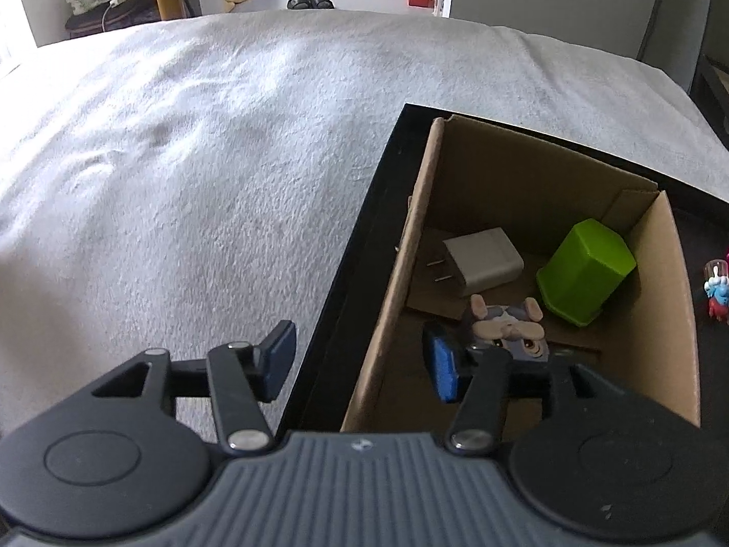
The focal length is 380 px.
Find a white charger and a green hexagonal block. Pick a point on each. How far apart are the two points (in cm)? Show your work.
White charger: pixel (485, 261), depth ≈ 21.4 cm
Green hexagonal block: pixel (587, 273), depth ≈ 18.2 cm
Offset in the image plane ≈ 5.2 cm
Depth offset = 21.4 - 18.2 = 3.2 cm
Distance = √(offset in the image plane² + depth offset²) = √(5.2² + 3.2²) = 6.1 cm
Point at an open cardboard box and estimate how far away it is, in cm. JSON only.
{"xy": [671, 306], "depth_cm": 13.9}
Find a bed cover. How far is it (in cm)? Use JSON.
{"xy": [186, 153], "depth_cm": 32.7}
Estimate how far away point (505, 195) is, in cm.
21.7
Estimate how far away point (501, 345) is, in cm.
16.8
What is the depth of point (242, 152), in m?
0.323
